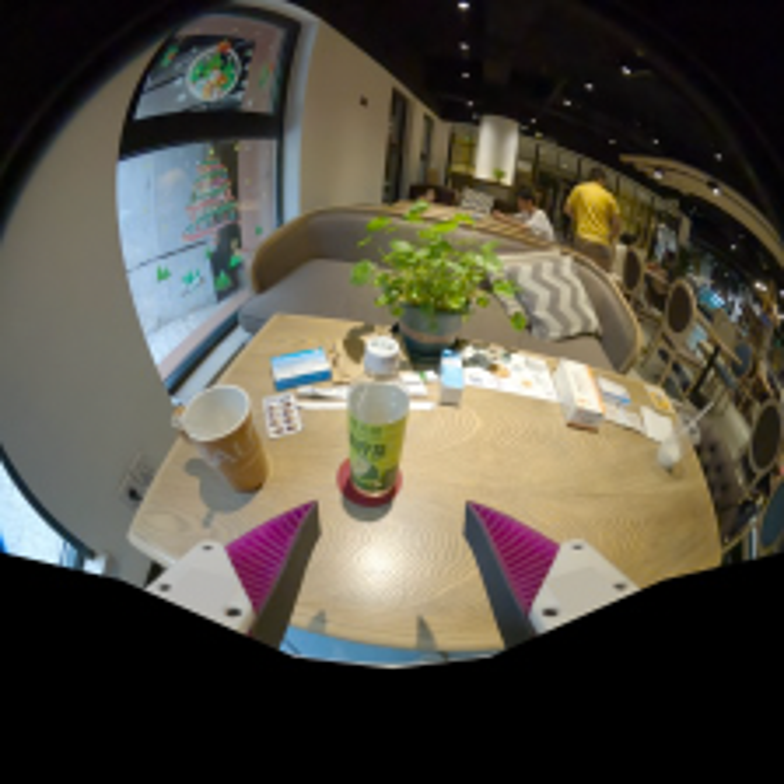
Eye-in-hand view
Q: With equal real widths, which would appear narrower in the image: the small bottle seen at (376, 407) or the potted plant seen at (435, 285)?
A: The potted plant
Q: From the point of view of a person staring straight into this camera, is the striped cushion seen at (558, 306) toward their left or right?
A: Left
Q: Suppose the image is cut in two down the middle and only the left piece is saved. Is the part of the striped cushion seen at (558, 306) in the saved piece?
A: No
